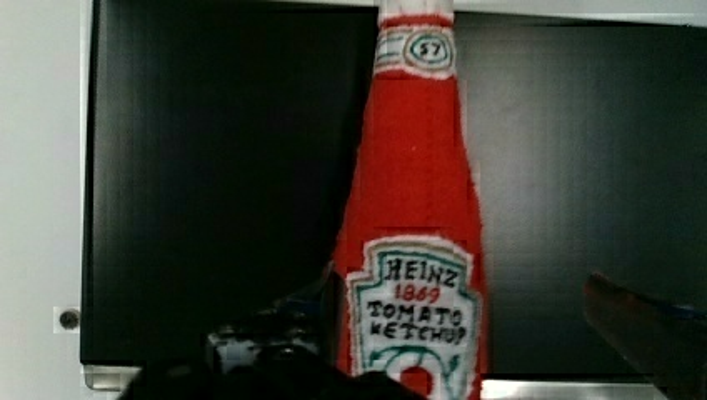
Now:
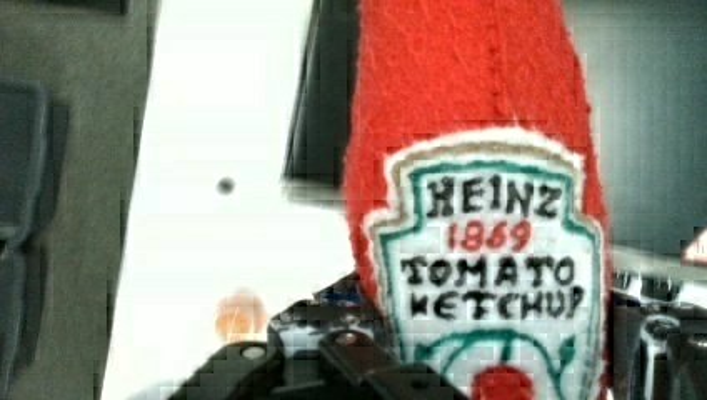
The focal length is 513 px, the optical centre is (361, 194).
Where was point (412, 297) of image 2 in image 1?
moved
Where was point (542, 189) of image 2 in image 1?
moved
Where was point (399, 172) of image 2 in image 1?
moved
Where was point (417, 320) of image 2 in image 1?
moved
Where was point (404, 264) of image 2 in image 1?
moved
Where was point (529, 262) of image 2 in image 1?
moved
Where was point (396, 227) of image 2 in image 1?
moved
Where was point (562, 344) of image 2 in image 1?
moved
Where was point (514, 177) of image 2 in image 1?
moved
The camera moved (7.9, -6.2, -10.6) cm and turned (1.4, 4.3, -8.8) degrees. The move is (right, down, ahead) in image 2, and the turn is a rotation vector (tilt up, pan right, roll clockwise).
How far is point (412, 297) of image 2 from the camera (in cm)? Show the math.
Match in image 1: it moved, so can't triangulate
Depth ≈ 11.5 cm
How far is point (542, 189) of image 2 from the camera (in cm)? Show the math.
Match in image 1: it moved, so can't triangulate
Depth ≈ 11.5 cm
